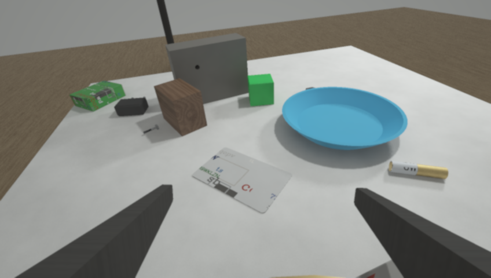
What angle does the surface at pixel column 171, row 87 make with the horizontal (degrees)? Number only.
0
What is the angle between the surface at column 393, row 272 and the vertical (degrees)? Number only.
77
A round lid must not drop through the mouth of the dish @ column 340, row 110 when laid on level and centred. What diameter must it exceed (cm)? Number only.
12.9
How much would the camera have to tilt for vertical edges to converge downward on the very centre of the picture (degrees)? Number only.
54
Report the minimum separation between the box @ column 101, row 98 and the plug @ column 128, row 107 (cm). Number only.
3.8
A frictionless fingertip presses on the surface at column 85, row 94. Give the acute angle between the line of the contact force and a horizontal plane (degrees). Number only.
90
